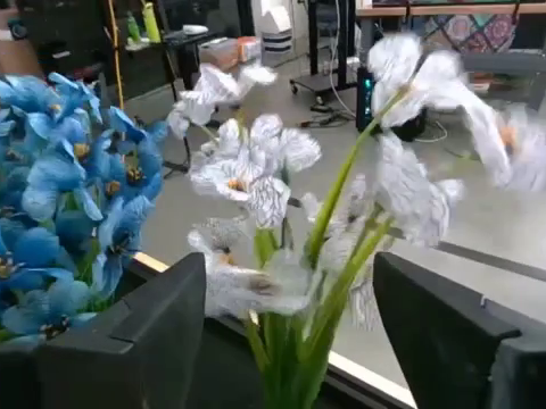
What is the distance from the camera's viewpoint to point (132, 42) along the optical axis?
2535mm

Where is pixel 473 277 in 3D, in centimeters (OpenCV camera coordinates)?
(86.2, 31.6, 160.1)

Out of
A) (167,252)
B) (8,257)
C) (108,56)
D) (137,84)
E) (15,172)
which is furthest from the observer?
(137,84)

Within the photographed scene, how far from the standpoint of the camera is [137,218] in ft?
0.432

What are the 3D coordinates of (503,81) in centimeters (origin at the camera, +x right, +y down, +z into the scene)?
(162.9, -87.4, 263.8)

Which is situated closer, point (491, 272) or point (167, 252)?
point (491, 272)

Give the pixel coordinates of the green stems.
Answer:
(290,331)

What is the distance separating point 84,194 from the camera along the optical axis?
0.146m

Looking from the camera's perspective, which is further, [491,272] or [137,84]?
[137,84]

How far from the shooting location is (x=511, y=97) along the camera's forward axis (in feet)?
8.719

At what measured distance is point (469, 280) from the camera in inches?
62.59

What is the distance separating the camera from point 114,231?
0.425ft

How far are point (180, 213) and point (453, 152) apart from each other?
6.109 ft

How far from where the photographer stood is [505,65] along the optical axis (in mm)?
2477

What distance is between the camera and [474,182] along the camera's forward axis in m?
2.218

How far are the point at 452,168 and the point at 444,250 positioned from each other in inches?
32.14

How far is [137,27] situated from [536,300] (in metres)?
2.872

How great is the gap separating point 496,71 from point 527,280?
162.0cm
